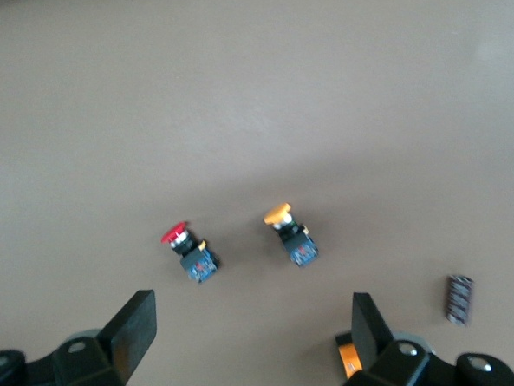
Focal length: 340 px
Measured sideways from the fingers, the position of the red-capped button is 12.6 centimeters left.
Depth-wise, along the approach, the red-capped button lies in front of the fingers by 26.8 centimeters.
